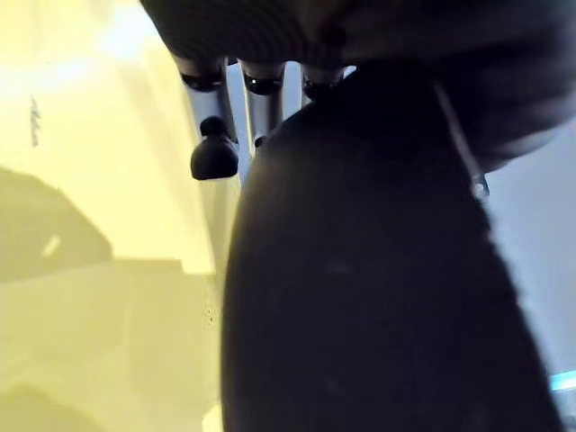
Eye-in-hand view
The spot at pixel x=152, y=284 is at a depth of 233 mm.
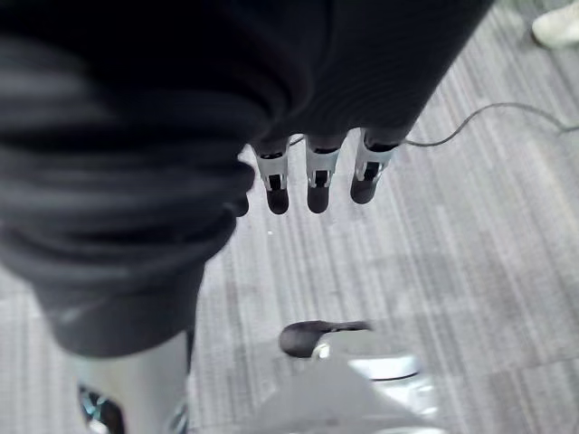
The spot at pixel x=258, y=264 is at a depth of 652 mm.
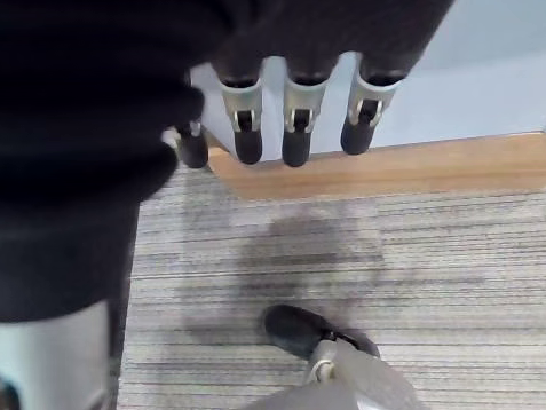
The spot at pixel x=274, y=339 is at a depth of 551 mm.
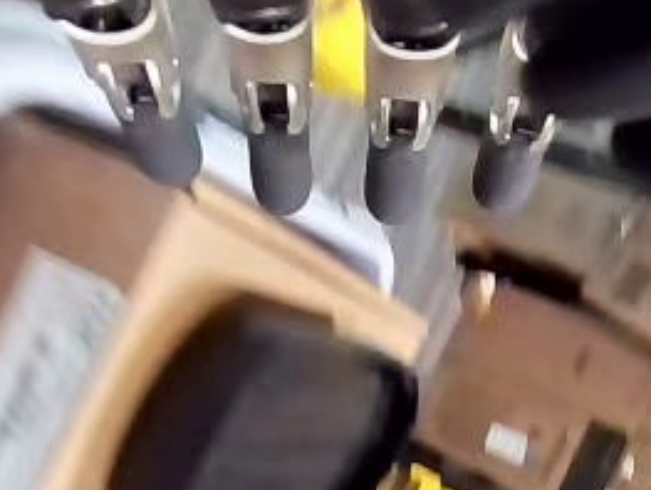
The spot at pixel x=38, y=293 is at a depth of 310 mm.
